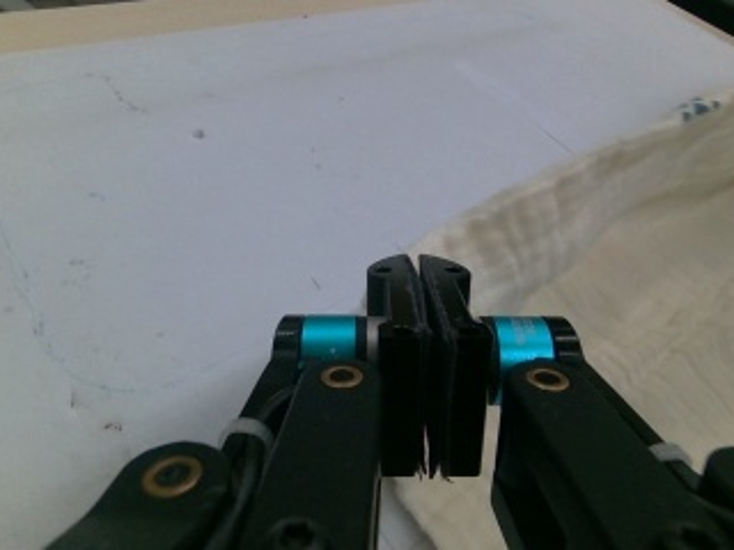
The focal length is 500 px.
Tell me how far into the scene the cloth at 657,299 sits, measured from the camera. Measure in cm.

Roughly 23.2 centimeters.

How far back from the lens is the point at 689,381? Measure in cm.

Roughly 20.4 centimeters.

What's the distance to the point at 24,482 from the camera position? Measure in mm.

Roughly 133 millimeters.

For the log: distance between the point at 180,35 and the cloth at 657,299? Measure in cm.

Roughly 29.5 centimeters.

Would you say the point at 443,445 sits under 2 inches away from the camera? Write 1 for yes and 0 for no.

0

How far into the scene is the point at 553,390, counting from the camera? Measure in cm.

Roughly 6.8 centimeters.

